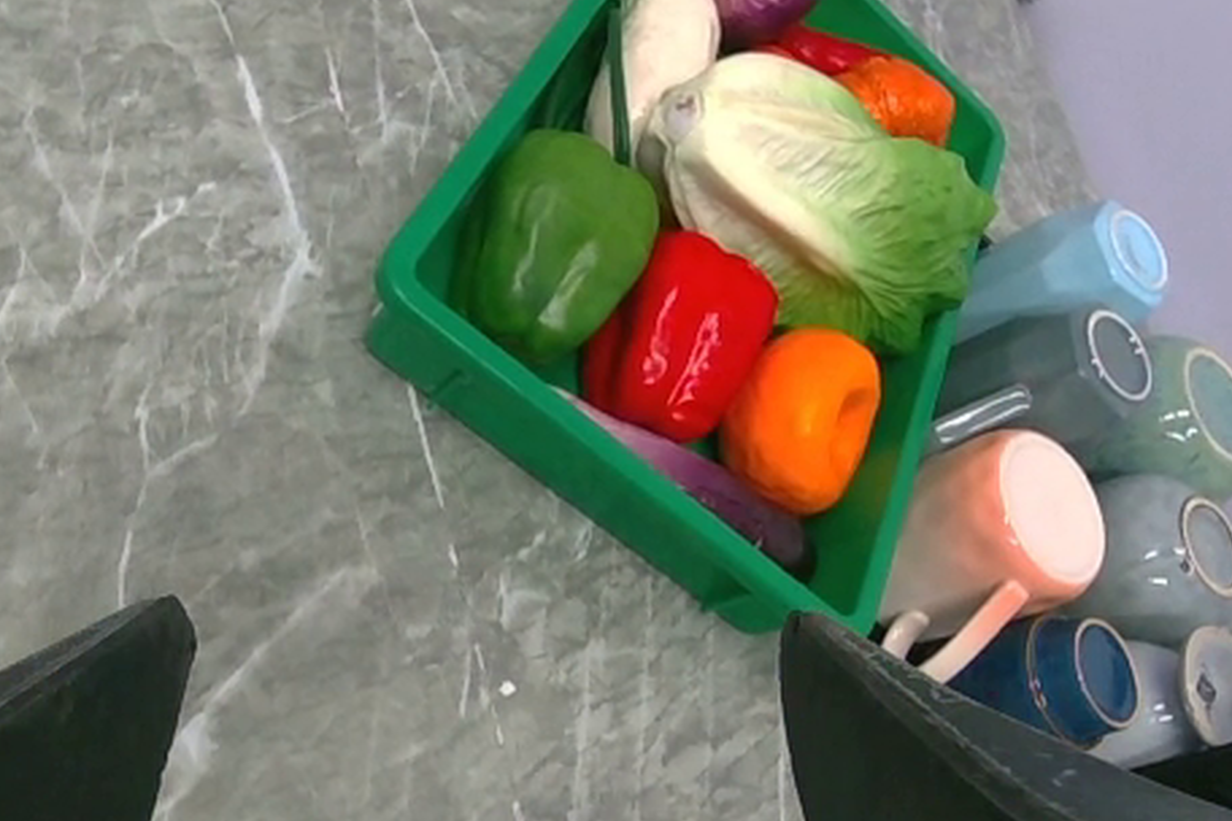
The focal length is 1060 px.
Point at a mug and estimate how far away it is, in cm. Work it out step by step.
Pixel: (1001, 538)
Edges: (924, 466), (1017, 612)
Size in the image = sqrt((1017 - 924)^2 + (612 - 466)^2) = 173 px
True size ≈ 7.7 cm
Depth = focal length * true size / size in the image = 1060 * 7.7 / 173 = 47.2 cm
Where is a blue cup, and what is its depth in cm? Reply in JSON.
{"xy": [1055, 673], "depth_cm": 46.6}
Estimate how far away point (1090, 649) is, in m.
0.472
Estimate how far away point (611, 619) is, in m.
0.448
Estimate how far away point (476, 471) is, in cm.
43.8
